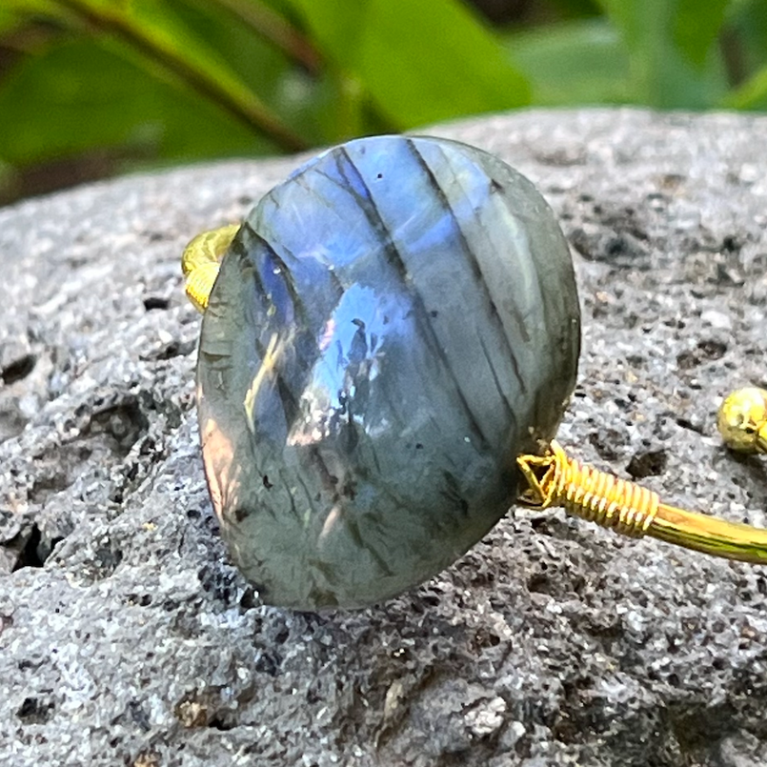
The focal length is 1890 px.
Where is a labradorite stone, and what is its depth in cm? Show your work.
Position in the image: (381, 367)
Opposite edges: (290, 605), (466, 147)
Apparent size = √((466 − 290)² + (605 − 147)²) = 491 px
Real size ≈ 1.7 cm
Distance = focal length × real size / apparent size = 1890 × 1.7 / 491 = 6.5 cm
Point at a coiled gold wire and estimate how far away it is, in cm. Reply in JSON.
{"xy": [588, 493], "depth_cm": 6.9}
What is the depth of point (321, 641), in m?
0.070
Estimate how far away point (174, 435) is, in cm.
7.7
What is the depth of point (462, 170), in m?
0.069
